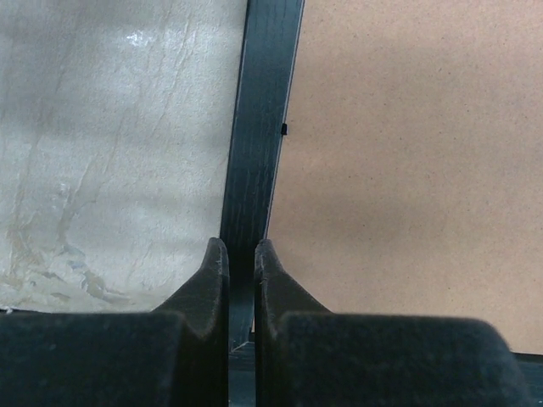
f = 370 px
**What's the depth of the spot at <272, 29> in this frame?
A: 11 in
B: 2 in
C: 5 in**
C

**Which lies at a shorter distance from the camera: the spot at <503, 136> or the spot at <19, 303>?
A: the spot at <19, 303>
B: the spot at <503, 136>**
B

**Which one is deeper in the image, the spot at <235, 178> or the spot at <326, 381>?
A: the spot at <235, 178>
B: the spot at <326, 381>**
A

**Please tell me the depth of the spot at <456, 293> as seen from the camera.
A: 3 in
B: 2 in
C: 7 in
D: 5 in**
C

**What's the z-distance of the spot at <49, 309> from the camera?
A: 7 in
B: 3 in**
A

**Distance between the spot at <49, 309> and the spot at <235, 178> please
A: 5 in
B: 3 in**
A

